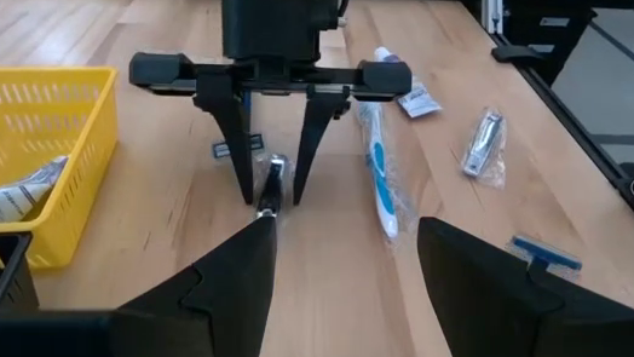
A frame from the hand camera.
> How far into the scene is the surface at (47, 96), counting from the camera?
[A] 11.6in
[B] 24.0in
A
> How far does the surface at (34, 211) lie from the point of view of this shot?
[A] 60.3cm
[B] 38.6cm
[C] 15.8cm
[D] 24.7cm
D
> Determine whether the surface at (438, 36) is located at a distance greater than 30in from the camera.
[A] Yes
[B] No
B
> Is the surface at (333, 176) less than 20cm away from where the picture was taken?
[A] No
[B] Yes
A
